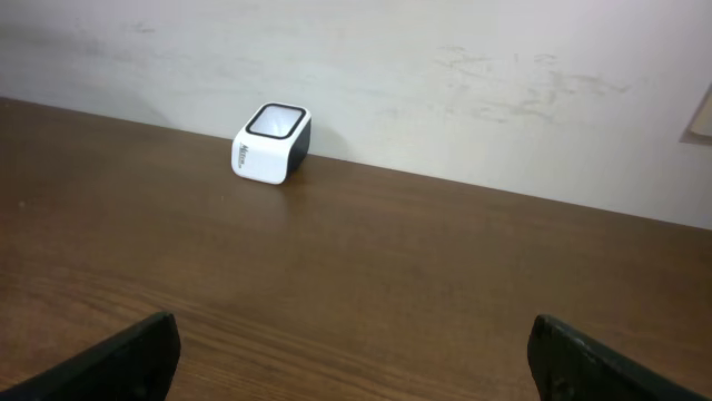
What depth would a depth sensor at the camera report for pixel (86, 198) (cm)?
Approx. 46.2 cm
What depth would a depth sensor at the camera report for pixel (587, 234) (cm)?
Approx. 50.8 cm
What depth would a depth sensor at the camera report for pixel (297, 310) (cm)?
Approx. 33.4 cm
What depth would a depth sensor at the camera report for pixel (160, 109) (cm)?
Approx. 70.6 cm
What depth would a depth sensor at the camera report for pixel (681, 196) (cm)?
Approx. 54.4 cm
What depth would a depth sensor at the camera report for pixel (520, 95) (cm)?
Approx. 53.4 cm
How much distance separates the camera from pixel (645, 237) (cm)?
Approx. 51.5 cm
